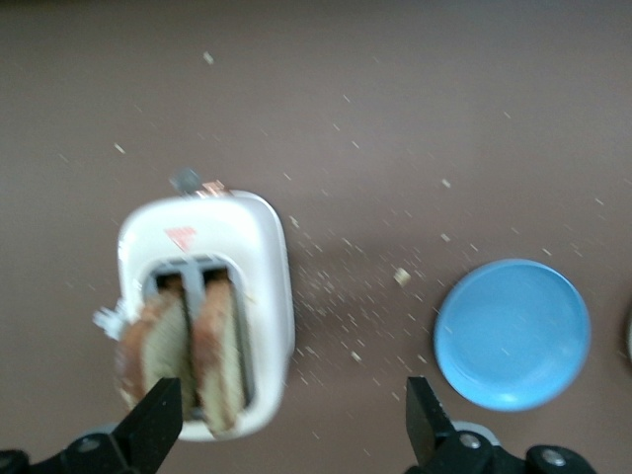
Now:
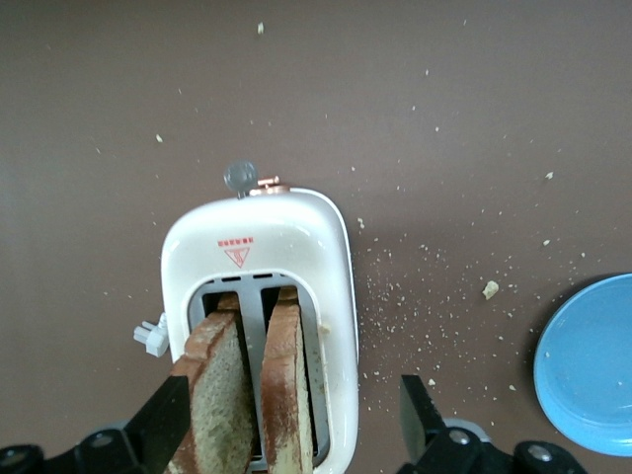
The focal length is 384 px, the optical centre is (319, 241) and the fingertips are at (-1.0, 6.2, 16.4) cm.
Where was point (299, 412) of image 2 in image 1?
[225, 357]
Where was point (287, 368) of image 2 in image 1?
[215, 321]
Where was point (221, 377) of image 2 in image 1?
[168, 337]
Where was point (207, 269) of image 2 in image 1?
[158, 254]
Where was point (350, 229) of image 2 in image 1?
[285, 227]
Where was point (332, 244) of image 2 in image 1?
[257, 233]
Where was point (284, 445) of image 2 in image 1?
[211, 376]
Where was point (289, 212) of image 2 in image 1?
[224, 208]
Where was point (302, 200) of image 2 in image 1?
[236, 199]
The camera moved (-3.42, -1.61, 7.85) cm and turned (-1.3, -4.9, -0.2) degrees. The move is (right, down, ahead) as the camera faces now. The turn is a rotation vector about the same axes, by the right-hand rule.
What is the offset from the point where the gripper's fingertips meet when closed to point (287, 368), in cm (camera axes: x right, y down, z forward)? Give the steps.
Same point in image 1: (215, 321)
Lens distortion: small
With the camera's turn undone = (215, 321) rotated by (1.3, 4.9, 0.2) degrees = (250, 310)
Parallax in y = 310 − 368 = -58 px
Pixels from centre = 310 − 241 = 69 px
Depth = (focal length × move down − pixels from centre × move ahead) ÷ parallax = (384 × (-1.61) − 69 × 7.85) ÷ (-58) = (-618.24 − 541.65) ÷ (-58) = -1159.89 ÷ (-58) = 20.0 cm
Right of the camera = (x − centre x) × depth ÷ focal length = (287 − 319) × 20.0 ÷ 384 = -1.7 cm
Down from the camera = (y − centre y) × depth ÷ focal length = (368 − 241) × 20.0 ÷ 384 = 6.6 cm
Offset = (right, down, depth) − fingertips = (-1.7, 6.6, 20.0) − (-1.0, 6.2, 16.4) = (-0.7, 0.4, 3.6) cm
Between the fingers? no
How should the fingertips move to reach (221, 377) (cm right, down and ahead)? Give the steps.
Same point in image 1: (168, 337)
Lens distortion: small
With the camera's turn undone = (168, 337) rotated by (1.3, 4.9, 0.2) degrees = (205, 325)
Parallax in y = 325 − 377 = -52 px
Pixels from centre = 325 − 241 = 84 px
Depth = (focal length × move down − pixels from centre × move ahead) ÷ parallax = (384 × (-1.61) − 84 × 7.85) ÷ (-52) = (-618.24 − 659.4) ÷ (-52) = -1277.64 ÷ (-52) = 24.6 cm
Right of the camera = (x − centre x) × depth ÷ focal length = (221 − 319) × 24.6 ÷ 384 = -6.3 cm
Down from the camera = (y − centre y) × depth ÷ focal length = (377 − 241) × 24.6 ÷ 384 = 8.7 cm
Offset = (right, down, depth) − fingertips = (-6.3, 8.7, 24.6) − (-1.0, 6.2, 16.4) = (-5.3, 2.5, 8.2) cm
Between the fingers? no
